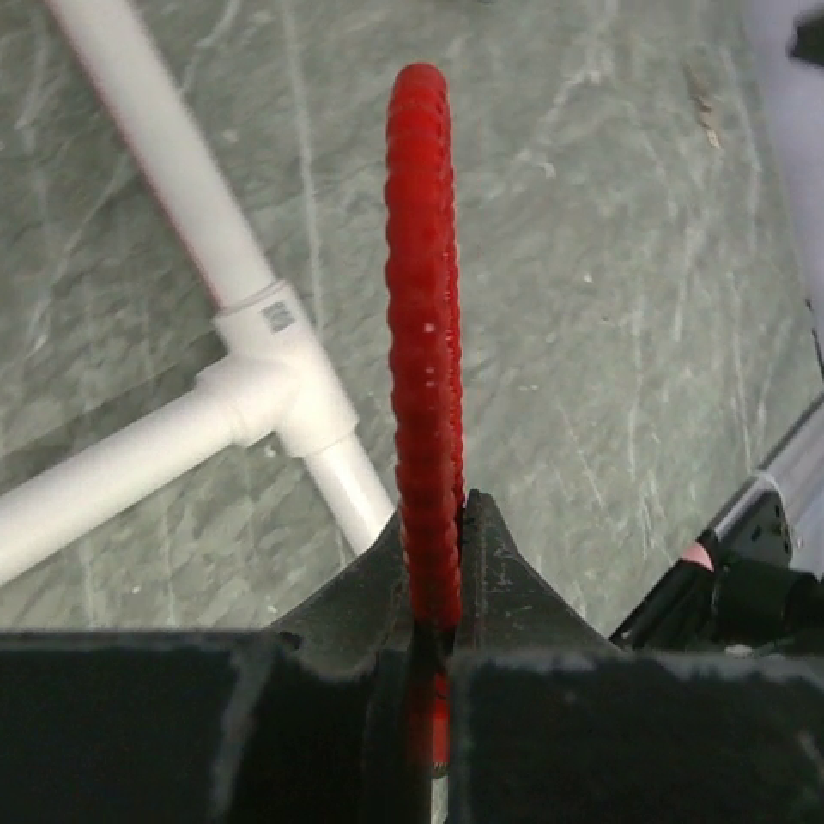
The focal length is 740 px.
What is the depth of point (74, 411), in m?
0.268
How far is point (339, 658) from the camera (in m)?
0.071
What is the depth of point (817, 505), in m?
0.664
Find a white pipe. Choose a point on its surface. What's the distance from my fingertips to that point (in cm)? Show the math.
Where the fingertips would meet: pixel (458, 504), depth ≈ 14.9 cm
White pipe: pixel (220, 236), depth ≈ 27.5 cm
Forward = object depth - fingertip depth = 27.5 - 14.9 = 12.6 cm
Right of the fingertips ≈ -9.4 cm
Down from the fingertips ≈ -8.5 cm
Distance = √(forward² + right² + down²) = √(12.6² + (-9.4)² + (-8.5)²) = 17.9 cm
